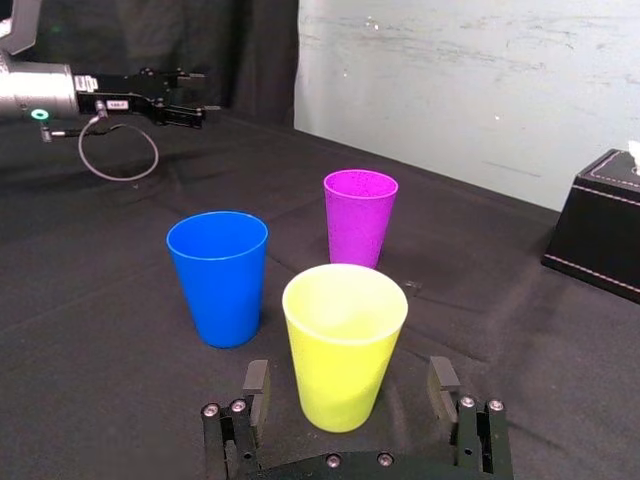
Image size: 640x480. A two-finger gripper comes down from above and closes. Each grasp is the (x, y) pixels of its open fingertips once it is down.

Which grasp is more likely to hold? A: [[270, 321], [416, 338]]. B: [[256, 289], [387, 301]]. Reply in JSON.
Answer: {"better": "A", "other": "slips"}

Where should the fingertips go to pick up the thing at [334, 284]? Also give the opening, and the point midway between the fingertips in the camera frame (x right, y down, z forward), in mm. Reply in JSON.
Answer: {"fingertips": [[266, 330], [418, 346]], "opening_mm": 84, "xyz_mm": [10, 50, 216]}

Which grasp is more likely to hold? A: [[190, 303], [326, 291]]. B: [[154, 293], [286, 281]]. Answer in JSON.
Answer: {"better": "B", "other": "finger_hits_object"}

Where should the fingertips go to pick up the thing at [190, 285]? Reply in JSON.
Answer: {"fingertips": [[156, 278], [284, 263]]}

